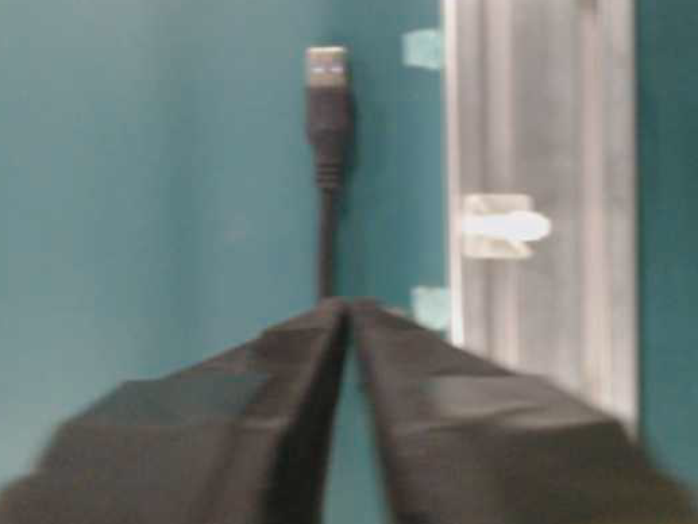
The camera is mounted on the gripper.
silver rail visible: Yes
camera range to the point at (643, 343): 31.1 cm
